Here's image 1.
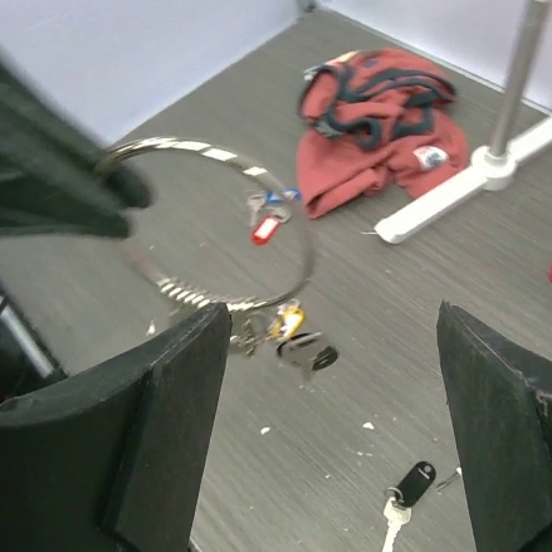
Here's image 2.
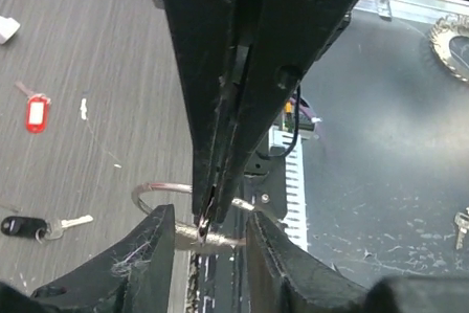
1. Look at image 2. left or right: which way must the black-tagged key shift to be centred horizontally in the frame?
Right
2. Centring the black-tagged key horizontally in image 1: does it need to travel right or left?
Left
